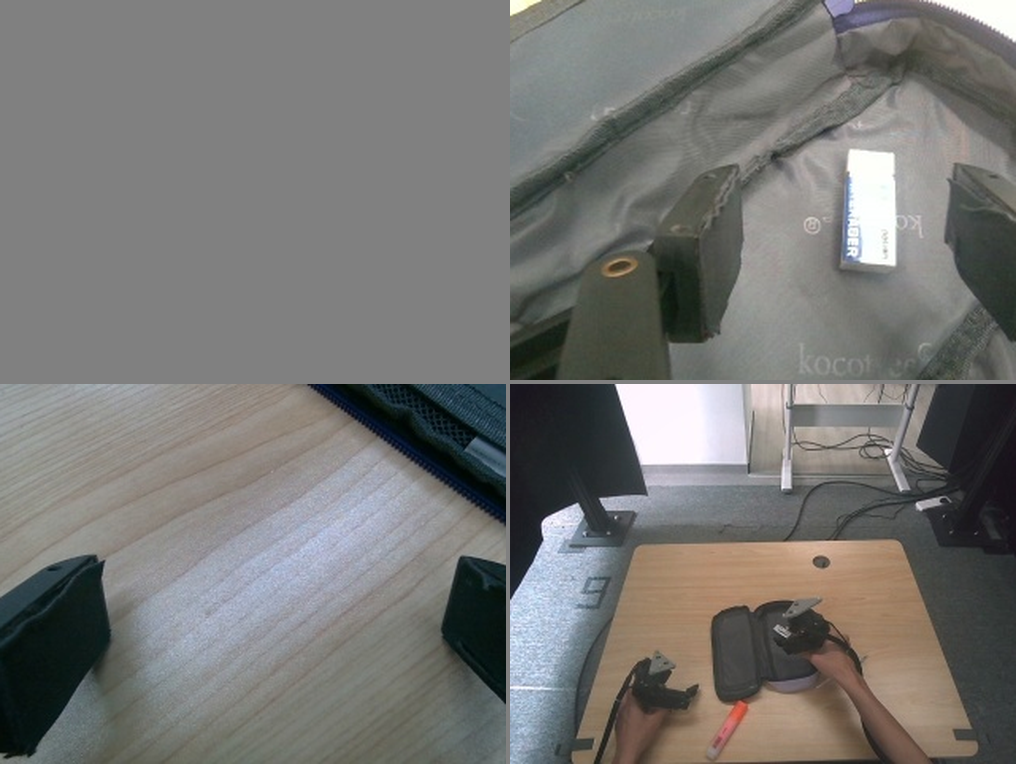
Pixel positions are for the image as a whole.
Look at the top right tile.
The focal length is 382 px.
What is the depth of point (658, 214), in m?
0.136
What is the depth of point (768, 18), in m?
0.140
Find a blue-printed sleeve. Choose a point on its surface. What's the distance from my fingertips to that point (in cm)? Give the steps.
Where the fingertips would meet: at (842, 191), depth ~ 11.2 cm
Blue-printed sleeve: at (870, 211), depth ~ 13.3 cm
Ahead = object depth - fingertip depth = 13.3 - 11.2 = 2.1 cm
Right of the fingertips ~ 1.1 cm
Down from the fingertips ~ 0.8 cm
Distance = sqrt(ahead**2 + right**2 + down**2) = sqrt(2.1**2 + 1.1**2 + 0.8**2) = 2.5 cm
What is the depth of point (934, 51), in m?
0.160
